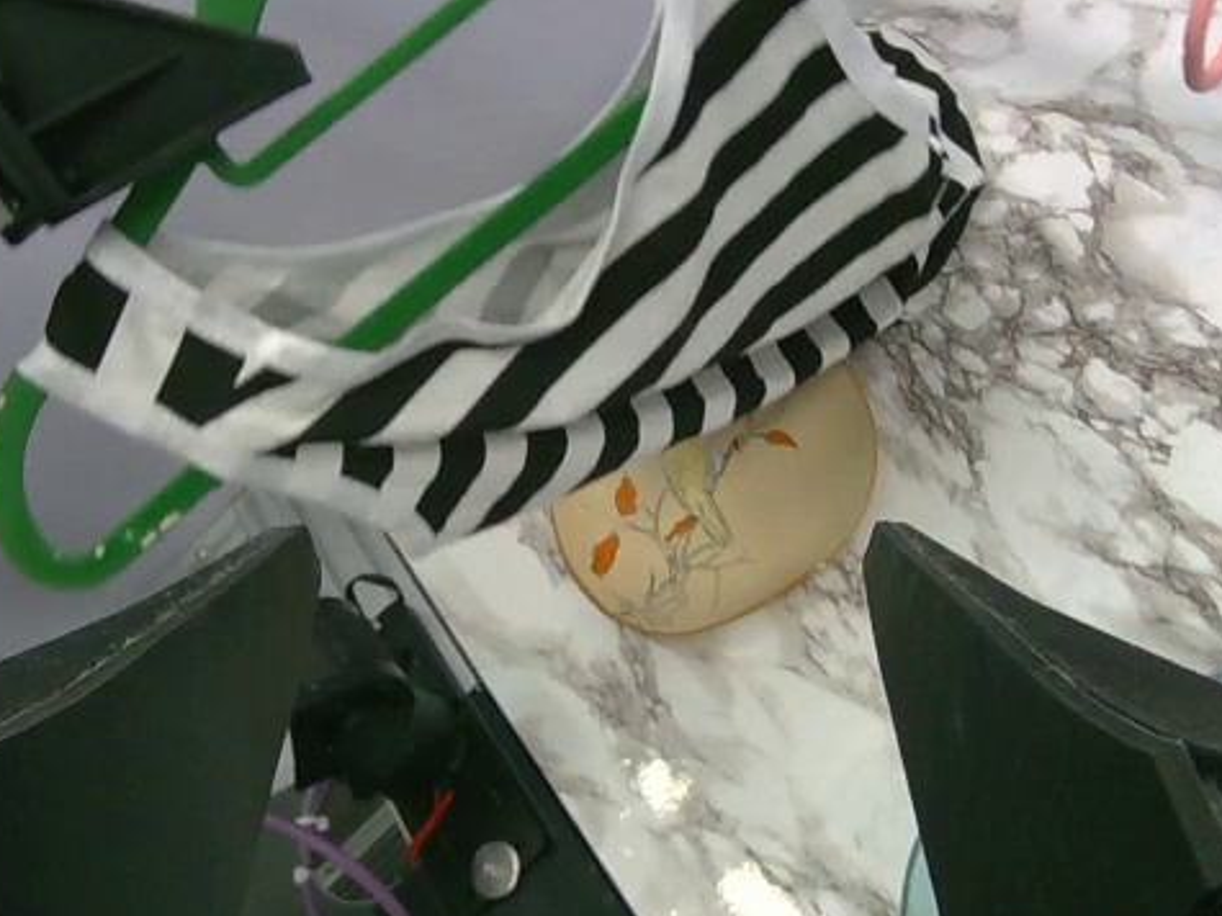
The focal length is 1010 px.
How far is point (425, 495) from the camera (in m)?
0.365
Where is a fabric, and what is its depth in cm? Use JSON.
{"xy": [793, 189], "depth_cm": 39.6}
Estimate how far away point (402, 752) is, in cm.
53.5
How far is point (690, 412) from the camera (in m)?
0.443
